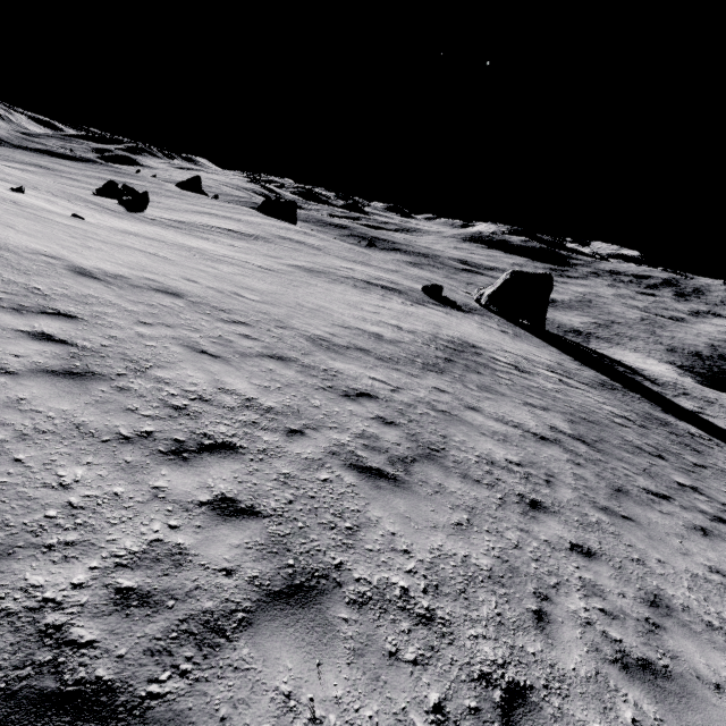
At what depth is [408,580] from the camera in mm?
4176

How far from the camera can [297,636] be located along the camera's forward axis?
3.12 m

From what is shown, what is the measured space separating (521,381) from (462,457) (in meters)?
10.6

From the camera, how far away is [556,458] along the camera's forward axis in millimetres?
9602

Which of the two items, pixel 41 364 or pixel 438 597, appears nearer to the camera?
pixel 438 597

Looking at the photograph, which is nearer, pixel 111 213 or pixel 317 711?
pixel 317 711

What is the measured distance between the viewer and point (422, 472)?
21.4 feet

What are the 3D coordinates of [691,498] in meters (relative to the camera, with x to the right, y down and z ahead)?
(9.87, 4.07, 10.91)

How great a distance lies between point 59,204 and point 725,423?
51.0 m

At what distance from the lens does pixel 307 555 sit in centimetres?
390

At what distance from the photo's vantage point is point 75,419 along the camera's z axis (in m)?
4.21

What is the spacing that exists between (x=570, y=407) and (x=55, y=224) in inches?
846

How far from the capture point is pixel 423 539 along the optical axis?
490cm

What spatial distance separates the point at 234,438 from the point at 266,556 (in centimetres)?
190

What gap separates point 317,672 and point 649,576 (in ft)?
21.2

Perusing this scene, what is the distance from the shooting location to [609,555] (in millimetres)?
6473

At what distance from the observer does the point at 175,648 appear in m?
2.67

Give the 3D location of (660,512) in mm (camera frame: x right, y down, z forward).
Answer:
(7473, 3743, 9109)

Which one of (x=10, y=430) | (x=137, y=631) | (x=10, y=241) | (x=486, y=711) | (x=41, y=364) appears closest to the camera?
(x=137, y=631)

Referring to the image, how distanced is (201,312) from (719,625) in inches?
474

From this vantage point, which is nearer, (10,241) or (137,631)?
(137,631)

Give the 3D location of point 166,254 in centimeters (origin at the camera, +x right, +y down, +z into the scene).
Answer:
(-868, -478, 1600)

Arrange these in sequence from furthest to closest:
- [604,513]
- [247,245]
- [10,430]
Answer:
[247,245] > [604,513] > [10,430]
